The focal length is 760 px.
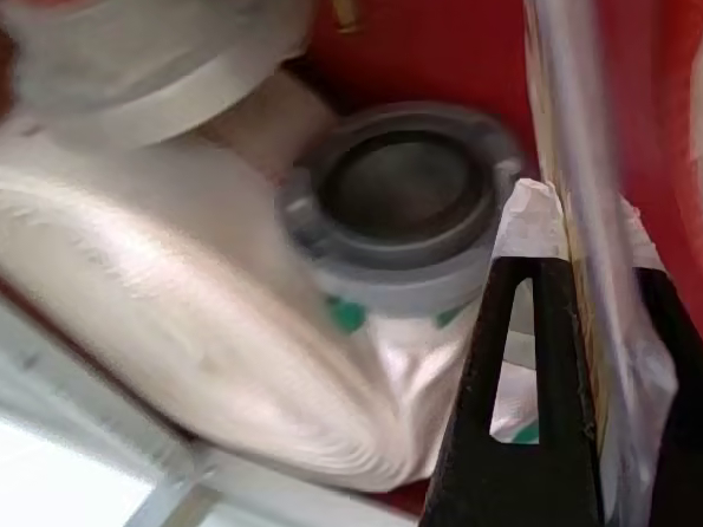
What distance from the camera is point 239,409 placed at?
1.552 ft

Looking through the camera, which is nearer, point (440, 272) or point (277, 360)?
point (440, 272)

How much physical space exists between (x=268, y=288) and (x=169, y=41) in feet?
0.398

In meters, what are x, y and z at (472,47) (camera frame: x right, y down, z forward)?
(0.052, -0.093, 0.322)

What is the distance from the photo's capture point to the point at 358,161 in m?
0.336

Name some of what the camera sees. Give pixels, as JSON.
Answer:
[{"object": "card", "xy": [572, 49]}]

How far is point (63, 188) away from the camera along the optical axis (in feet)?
1.112

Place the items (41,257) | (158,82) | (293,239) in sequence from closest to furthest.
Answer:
1. (158,82)
2. (293,239)
3. (41,257)

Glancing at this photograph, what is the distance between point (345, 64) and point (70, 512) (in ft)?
1.661

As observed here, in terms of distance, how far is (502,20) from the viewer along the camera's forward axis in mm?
302

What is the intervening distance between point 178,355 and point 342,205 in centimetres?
17.6

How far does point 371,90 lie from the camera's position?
0.374 meters

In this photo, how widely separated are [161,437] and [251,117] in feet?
0.833

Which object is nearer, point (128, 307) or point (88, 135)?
point (88, 135)

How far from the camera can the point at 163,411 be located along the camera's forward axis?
0.521 meters

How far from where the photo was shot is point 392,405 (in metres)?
0.388

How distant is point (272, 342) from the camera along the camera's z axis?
14.44 inches

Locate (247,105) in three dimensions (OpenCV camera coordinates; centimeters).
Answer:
(-4.6, -7.2, 36.4)
